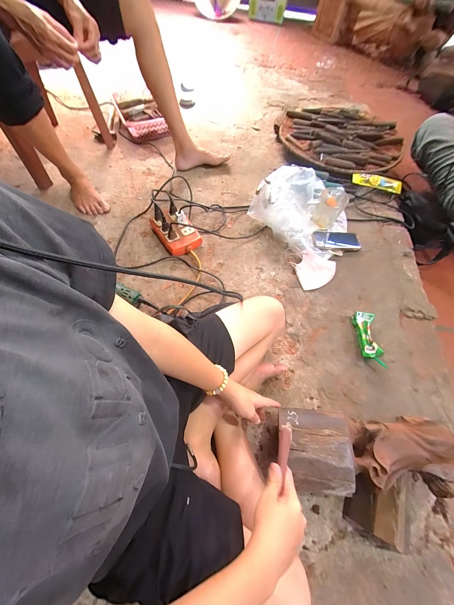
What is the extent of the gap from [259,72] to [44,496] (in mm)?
1926

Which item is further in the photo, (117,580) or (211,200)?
(211,200)

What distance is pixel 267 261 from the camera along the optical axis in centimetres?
69.9

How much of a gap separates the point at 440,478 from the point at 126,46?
1.22 metres

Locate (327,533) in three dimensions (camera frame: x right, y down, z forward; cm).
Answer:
(18.1, 41.6, 40.8)

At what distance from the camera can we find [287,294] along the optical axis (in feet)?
2.13

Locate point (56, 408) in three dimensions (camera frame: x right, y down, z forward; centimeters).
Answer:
(-9.9, 6.1, 13.1)

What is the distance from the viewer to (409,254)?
0.68m

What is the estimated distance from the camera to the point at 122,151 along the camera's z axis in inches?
36.56

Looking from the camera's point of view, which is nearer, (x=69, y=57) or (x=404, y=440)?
(x=404, y=440)

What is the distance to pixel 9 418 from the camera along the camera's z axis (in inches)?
4.32

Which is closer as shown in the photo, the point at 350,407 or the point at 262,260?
the point at 350,407

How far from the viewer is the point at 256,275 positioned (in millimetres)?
679

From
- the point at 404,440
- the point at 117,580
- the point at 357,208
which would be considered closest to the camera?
the point at 117,580

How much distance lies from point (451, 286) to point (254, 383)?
2.431 feet

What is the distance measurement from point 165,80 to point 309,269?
70.9 centimetres

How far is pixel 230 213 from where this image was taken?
79.0cm

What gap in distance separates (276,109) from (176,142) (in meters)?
0.62

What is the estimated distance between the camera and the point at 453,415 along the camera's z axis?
483 mm

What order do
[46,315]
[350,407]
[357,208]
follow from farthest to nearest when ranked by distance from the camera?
[357,208] > [350,407] > [46,315]

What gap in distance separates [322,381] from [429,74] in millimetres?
1868

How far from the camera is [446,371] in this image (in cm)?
52.2

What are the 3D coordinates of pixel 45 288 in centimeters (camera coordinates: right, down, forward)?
(-12.0, -0.9, 14.9)
